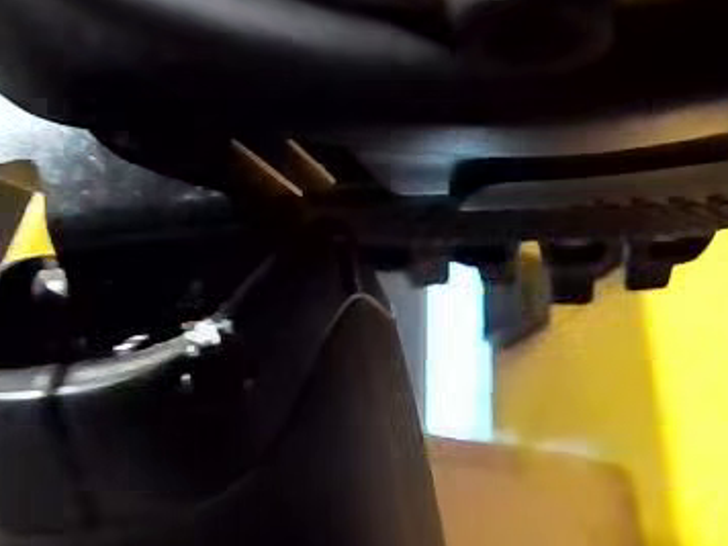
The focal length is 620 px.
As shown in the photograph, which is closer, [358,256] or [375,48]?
[375,48]

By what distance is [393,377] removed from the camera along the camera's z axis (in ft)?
0.257

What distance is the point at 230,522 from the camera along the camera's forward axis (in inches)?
2.06

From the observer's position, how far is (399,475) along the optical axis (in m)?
0.072

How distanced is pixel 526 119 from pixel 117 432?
0.043 meters

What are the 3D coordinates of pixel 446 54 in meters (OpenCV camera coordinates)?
(0.007, -0.019, 0.054)

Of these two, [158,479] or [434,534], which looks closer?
[158,479]

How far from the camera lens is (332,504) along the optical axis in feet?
0.196

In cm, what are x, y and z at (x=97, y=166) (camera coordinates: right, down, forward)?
(-2.6, -1.0, 6.9)

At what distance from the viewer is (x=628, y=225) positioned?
0.074 m

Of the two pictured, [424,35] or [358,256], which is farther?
[358,256]

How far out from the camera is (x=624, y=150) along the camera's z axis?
0.197 ft

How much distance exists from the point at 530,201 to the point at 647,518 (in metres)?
0.640

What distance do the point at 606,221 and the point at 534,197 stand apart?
0.011m

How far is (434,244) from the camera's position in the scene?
0.088m

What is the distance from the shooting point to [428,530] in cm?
8.4

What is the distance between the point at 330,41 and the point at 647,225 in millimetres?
44

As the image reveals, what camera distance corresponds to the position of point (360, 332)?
0.070 meters

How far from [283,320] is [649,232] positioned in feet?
0.157

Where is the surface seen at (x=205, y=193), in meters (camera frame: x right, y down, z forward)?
(-0.015, -0.008, 0.066)

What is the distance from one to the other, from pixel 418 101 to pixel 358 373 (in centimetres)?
2.9
